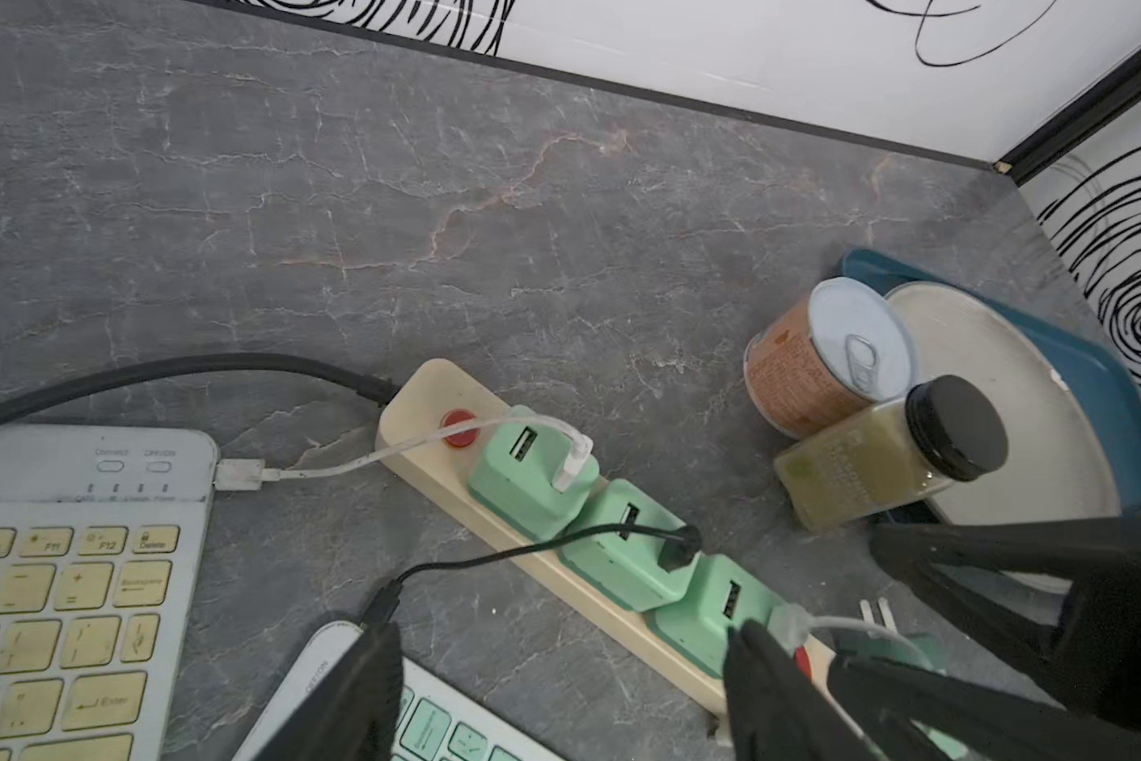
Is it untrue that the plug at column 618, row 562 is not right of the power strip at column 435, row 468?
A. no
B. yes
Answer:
B
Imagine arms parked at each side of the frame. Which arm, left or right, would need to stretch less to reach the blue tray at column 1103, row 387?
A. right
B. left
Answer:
A
